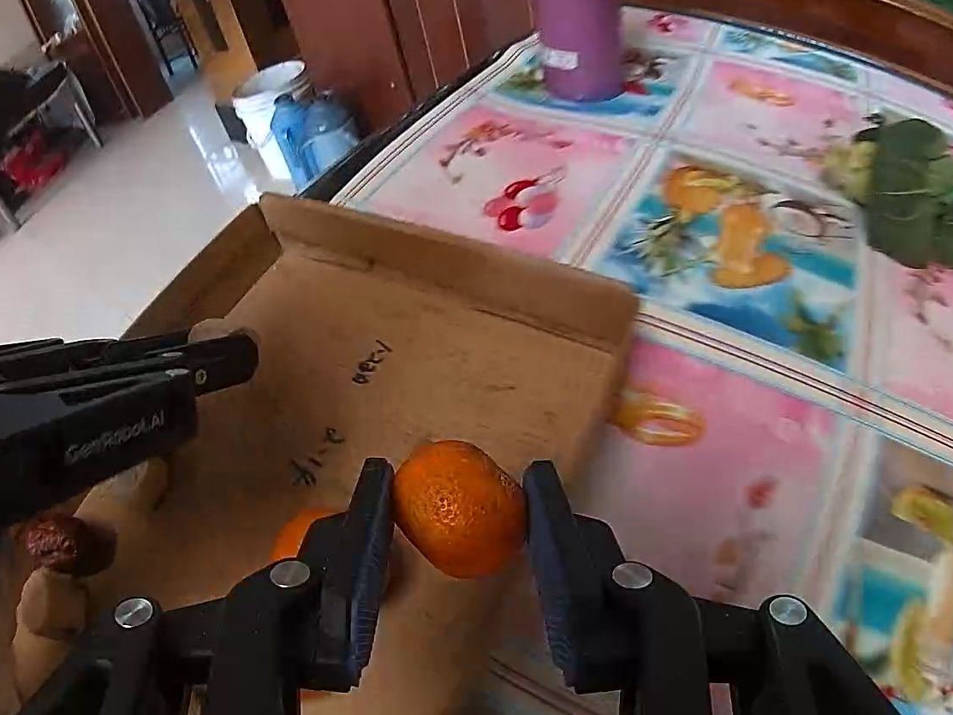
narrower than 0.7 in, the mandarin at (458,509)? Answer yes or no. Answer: no
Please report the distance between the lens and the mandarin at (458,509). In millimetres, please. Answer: It's about 105 mm away.
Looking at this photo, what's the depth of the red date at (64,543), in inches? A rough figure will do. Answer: Maybe 7 in.
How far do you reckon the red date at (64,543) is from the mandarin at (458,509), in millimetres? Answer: 185 mm
